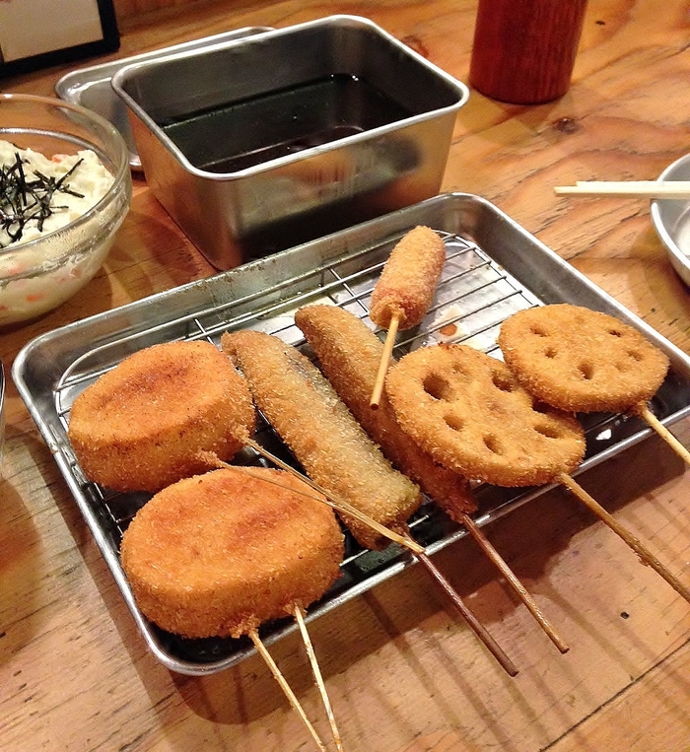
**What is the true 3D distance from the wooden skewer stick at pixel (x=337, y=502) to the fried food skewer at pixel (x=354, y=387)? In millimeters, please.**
about 65 mm

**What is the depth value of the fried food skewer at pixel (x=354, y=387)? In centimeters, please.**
about 39.9 cm

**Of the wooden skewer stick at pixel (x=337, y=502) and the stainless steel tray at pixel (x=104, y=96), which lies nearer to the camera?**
the wooden skewer stick

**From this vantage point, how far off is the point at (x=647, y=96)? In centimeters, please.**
about 60.4 cm

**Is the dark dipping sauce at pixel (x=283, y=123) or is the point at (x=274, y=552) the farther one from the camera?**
the dark dipping sauce at pixel (x=283, y=123)

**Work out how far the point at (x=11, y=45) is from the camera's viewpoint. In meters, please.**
about 0.560 m

